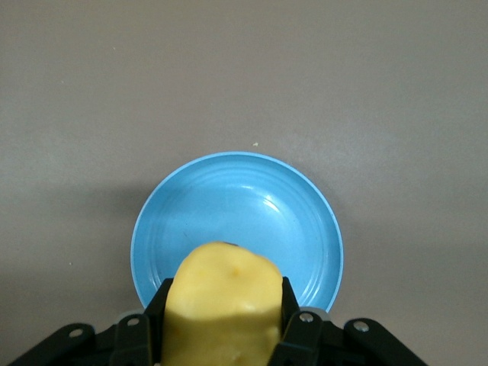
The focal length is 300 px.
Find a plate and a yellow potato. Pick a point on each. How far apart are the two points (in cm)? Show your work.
Plate: at (246, 200), depth ≈ 28.7 cm
Yellow potato: at (223, 312), depth ≈ 13.1 cm
Gap in the image plane ≈ 4.3 cm
Depth gap = 28.7 - 13.1 = 15.6 cm
Distance = √(gap in the image plane² + depth gap²) = √(4.3² + 15.6²) = 16.2 cm
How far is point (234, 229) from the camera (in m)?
0.289
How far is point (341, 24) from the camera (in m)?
0.289
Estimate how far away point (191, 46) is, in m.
0.296
